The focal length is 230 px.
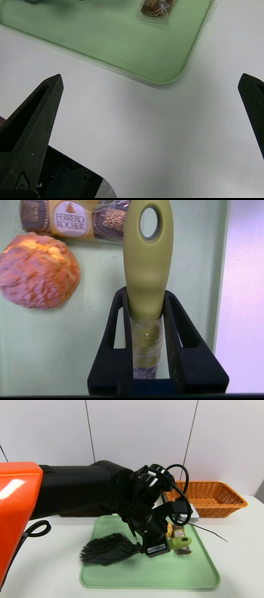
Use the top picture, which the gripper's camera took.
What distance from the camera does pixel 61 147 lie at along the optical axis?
341mm

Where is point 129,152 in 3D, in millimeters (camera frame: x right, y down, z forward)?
(-3, 70, 310)

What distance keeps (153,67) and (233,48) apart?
106mm

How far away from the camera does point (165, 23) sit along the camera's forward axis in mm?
332

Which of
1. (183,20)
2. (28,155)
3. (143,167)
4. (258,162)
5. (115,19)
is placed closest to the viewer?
(28,155)

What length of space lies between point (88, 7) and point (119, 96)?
0.165 m

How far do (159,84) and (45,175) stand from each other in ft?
1.004

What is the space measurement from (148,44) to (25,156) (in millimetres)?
278

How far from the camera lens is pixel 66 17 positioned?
38.8 centimetres

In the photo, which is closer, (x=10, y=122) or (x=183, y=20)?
(x=10, y=122)

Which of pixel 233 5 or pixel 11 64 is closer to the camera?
pixel 233 5

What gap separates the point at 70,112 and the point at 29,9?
220 mm

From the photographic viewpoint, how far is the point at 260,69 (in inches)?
11.17

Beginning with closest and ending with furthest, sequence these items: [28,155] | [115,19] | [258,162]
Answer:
[28,155]
[258,162]
[115,19]

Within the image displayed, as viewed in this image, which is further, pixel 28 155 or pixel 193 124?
pixel 193 124

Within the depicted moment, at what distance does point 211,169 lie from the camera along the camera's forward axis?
277 millimetres

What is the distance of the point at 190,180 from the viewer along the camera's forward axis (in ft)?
0.922

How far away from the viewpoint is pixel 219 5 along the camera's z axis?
1.037ft

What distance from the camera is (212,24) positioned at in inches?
12.32

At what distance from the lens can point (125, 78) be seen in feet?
1.096

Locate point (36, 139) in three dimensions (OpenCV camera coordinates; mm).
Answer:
(-37, 16, 90)

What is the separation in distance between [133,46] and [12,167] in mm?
289

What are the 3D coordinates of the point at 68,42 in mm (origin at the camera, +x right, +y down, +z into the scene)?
(-105, -94, 376)
